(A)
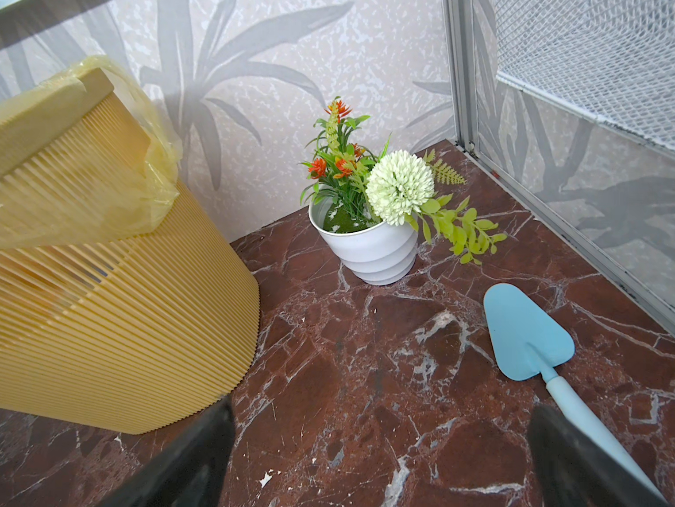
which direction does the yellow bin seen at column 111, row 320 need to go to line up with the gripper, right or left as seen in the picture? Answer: right
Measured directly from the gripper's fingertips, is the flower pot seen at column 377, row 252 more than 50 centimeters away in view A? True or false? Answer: false
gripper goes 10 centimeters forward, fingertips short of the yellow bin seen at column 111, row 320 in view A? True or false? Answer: true
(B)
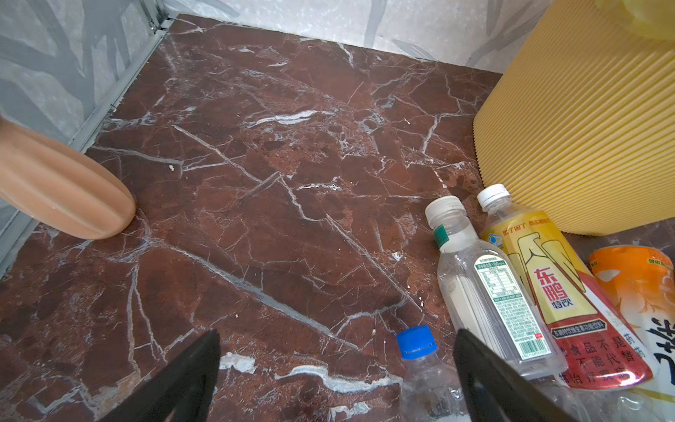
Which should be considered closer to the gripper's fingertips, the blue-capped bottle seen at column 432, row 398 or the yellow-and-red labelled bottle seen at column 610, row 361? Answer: the blue-capped bottle
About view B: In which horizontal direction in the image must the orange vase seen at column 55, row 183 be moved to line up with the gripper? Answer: right
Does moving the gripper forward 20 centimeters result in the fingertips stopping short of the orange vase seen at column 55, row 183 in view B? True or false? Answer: false
